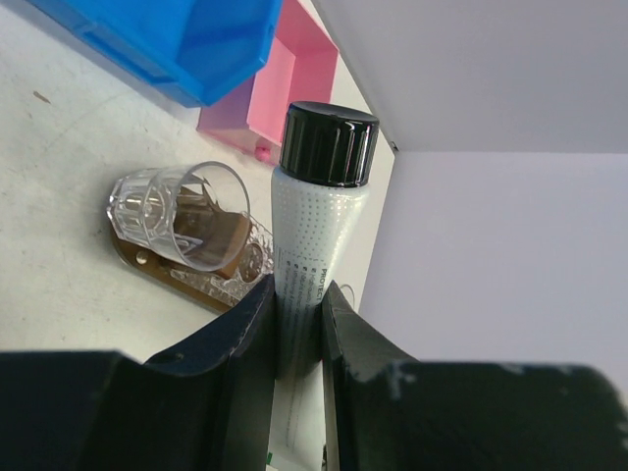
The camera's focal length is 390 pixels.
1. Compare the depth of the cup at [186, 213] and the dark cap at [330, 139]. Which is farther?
The cup
